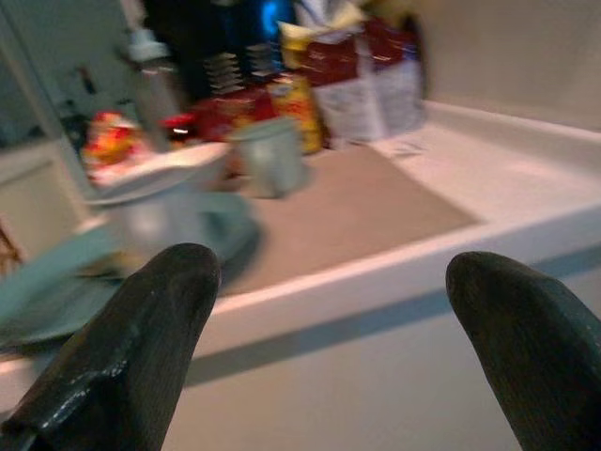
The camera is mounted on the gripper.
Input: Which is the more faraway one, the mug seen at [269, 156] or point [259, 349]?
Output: the mug seen at [269, 156]
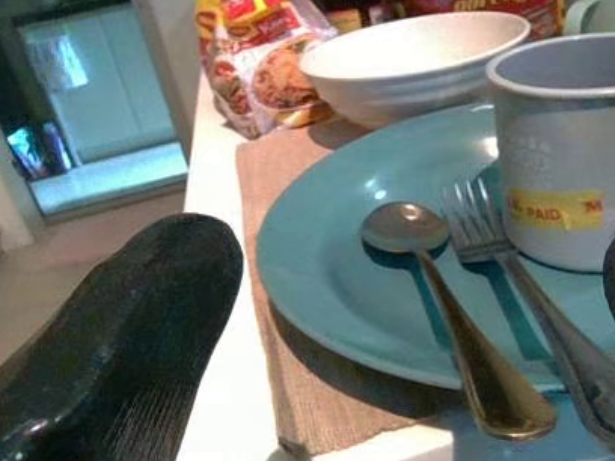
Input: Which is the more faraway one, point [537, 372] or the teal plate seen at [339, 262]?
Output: the teal plate seen at [339, 262]
